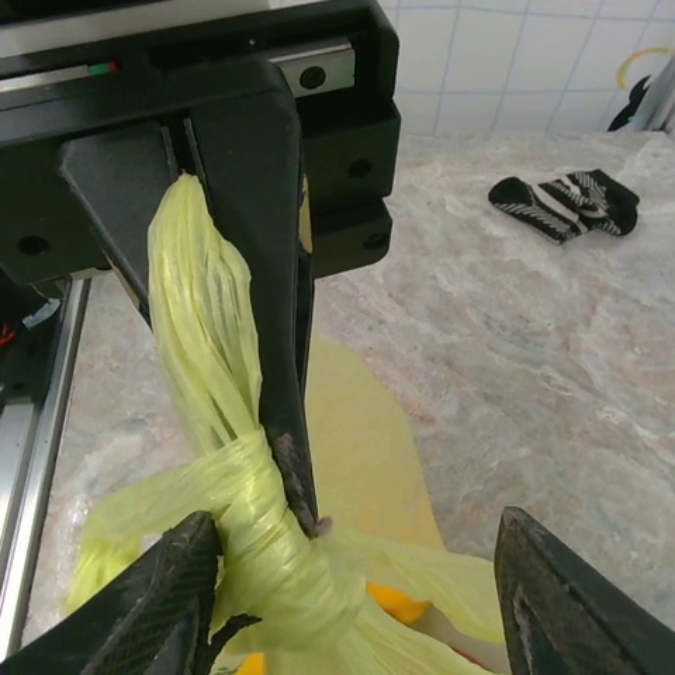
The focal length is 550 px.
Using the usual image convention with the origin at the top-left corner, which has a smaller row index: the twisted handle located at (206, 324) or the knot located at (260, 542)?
The twisted handle.
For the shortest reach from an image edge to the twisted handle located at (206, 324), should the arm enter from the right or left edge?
Left.
